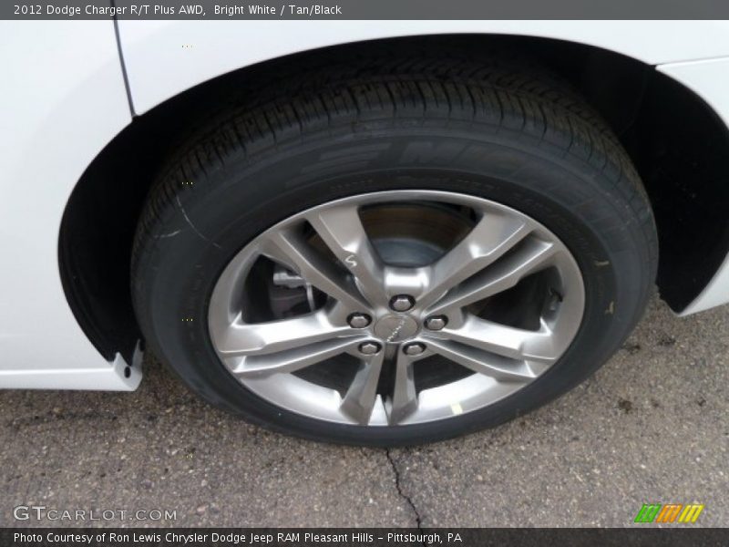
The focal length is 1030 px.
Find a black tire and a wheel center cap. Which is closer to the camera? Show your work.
Black tire: at (383, 155), depth: about 128.3 cm
Wheel center cap: at (395, 327), depth: about 149.7 cm
Comparison: 128.3 < 149.7
Answer: black tire
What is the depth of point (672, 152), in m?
1.528
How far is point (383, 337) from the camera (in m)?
1.513
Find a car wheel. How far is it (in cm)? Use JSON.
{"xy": [394, 256], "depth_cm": 150.9}
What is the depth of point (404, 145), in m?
1.280
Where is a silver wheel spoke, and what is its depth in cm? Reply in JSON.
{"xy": [277, 335], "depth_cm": 150.1}
